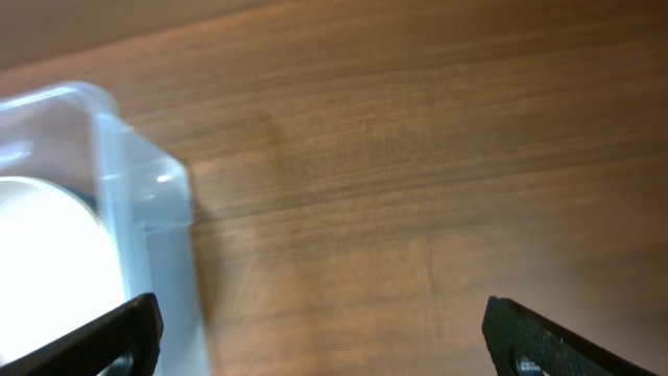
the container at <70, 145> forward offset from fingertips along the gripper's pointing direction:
7.3 in
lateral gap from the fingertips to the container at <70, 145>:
8.3 in left
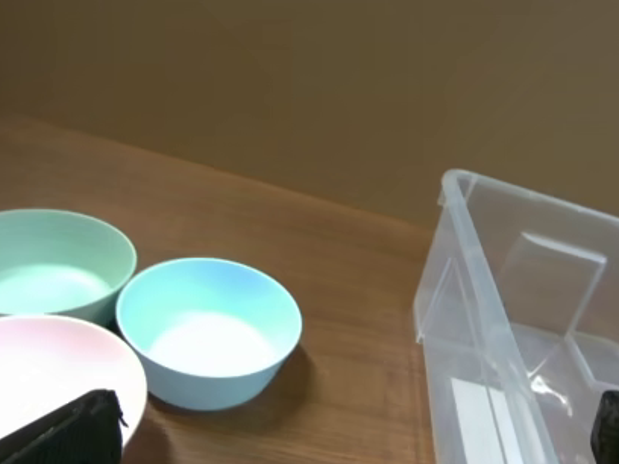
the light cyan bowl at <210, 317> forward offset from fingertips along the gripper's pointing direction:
9.7 in
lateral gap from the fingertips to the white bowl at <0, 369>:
7.9 in left
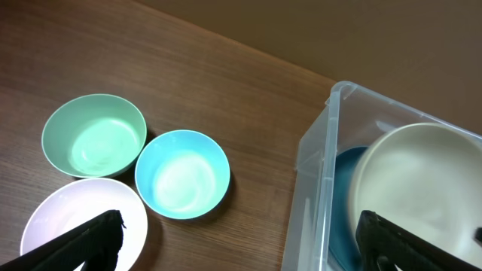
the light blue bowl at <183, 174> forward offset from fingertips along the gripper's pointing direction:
9.0 in
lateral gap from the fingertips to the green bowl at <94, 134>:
8.5 in left
